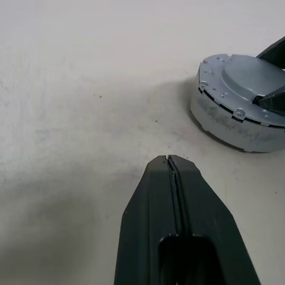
range to the motor housing @ (237, 127) ... 15.9 centimetres
range to pixel (65, 256) ... 11.1 centimetres
range to pixel (84, 73) ... 21.6 centimetres
range to pixel (175, 152) ... 16.5 centimetres
range to pixel (284, 153) ... 17.7 centimetres
range to pixel (86, 213) ... 12.8 centimetres
pixel (276, 196) camera range ... 14.9 centimetres
